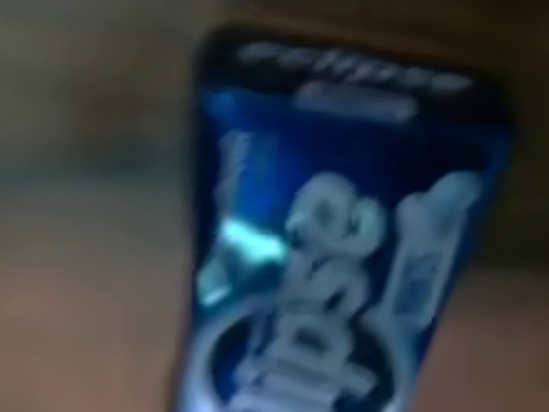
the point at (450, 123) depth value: 100 mm
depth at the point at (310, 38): 110 mm
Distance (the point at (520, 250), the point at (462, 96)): 30 mm
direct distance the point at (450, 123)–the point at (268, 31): 28 mm
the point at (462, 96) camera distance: 107 mm
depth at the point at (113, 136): 120 mm
